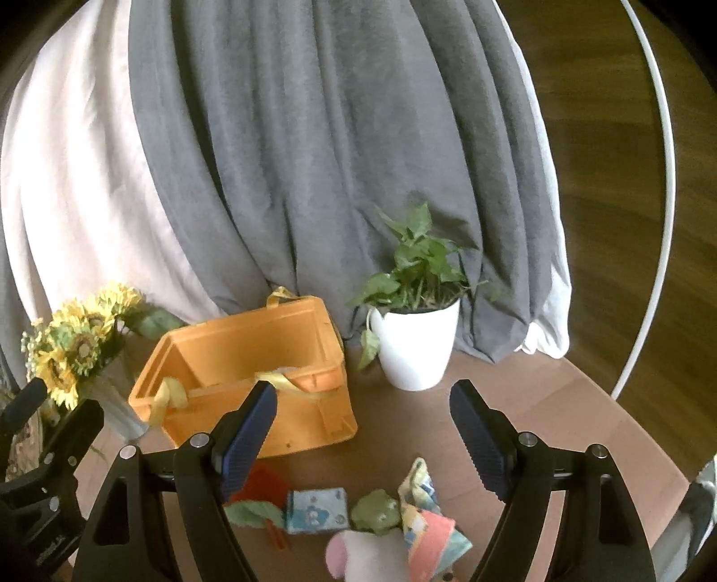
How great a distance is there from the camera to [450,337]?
39.5 cm

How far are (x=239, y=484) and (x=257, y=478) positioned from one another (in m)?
0.245

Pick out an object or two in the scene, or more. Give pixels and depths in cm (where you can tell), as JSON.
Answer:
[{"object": "patterned cloth book", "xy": [430, 524], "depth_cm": 19.9}, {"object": "white hoop", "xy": [670, 179]}, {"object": "green plush frog", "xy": [377, 513], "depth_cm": 22.5}, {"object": "vase", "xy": [119, 407]}, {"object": "small blue cloth cube", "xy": [315, 511], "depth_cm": 24.2}, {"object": "green plant", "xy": [420, 261], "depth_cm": 33.2}]

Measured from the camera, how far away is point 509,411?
14.34 inches

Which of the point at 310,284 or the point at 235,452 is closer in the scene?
the point at 235,452

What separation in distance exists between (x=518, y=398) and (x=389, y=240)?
14.08 inches

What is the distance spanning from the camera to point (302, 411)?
1.064 ft

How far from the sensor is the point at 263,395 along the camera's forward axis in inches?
3.95

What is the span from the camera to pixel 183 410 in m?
0.266

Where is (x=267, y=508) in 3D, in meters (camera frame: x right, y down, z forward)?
(-0.098, 0.206, 0.217)

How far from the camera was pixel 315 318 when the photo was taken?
423 millimetres

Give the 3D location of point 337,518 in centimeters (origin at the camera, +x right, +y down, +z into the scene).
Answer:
(-2.8, 22.7, 23.4)

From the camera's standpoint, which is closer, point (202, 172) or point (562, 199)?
point (202, 172)

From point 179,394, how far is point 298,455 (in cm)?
18.3

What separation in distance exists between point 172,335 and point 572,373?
2.377ft

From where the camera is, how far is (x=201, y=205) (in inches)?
13.90

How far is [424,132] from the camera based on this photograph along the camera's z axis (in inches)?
13.30

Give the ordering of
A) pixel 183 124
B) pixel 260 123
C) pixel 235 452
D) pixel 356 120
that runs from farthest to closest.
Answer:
pixel 356 120, pixel 260 123, pixel 183 124, pixel 235 452
